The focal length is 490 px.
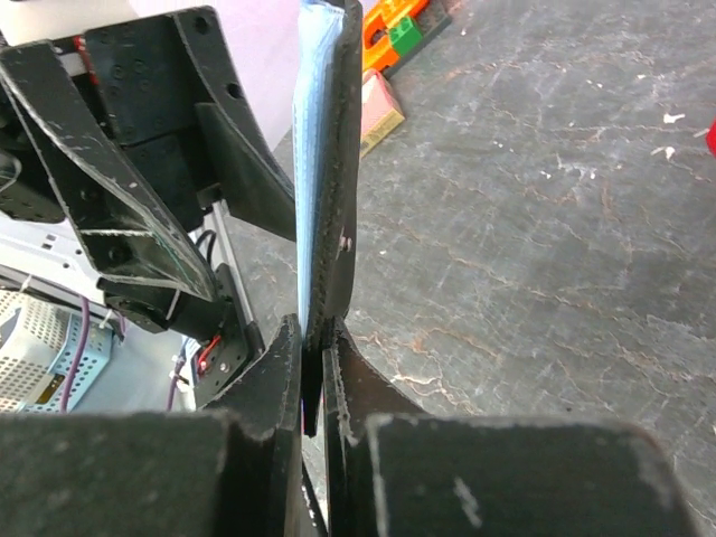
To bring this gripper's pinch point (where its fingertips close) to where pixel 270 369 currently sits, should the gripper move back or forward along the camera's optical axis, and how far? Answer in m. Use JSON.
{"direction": "back", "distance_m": 0.051}

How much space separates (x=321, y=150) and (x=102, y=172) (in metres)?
0.128

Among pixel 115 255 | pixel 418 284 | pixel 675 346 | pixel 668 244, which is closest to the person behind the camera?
pixel 115 255

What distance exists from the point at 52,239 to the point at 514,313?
17.20 inches

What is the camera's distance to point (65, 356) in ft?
2.546

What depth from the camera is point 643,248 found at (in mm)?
282

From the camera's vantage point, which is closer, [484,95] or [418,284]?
[418,284]

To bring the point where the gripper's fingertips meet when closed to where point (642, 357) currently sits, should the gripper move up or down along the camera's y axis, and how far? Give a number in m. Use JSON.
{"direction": "down", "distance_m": 0.028}

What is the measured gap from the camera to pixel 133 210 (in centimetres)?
19.2

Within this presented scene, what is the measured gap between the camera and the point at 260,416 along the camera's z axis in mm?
74

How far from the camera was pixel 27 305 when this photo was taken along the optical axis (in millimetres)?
762

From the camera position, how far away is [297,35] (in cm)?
72.0

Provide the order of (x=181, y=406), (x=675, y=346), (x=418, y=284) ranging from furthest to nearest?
1. (x=181, y=406)
2. (x=418, y=284)
3. (x=675, y=346)

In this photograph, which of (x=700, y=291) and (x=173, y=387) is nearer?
(x=700, y=291)

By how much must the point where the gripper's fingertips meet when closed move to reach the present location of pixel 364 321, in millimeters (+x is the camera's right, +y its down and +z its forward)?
(18, 28, 266)

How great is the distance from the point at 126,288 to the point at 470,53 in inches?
16.42

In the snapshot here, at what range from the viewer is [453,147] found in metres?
0.437

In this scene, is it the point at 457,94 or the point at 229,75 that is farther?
the point at 457,94

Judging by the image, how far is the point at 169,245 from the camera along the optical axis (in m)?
0.178

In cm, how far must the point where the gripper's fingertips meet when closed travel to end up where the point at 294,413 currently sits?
7.1

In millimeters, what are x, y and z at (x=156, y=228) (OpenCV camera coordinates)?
(-77, -15, 178)

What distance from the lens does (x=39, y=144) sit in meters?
0.183

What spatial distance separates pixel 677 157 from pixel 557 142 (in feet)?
0.268

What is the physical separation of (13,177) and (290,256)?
0.304m

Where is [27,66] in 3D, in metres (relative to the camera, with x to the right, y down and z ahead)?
(-0.126, -0.077, 0.174)

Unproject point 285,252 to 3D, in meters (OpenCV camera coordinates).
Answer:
(-0.085, -0.019, 0.564)

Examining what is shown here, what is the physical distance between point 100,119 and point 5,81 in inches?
1.55
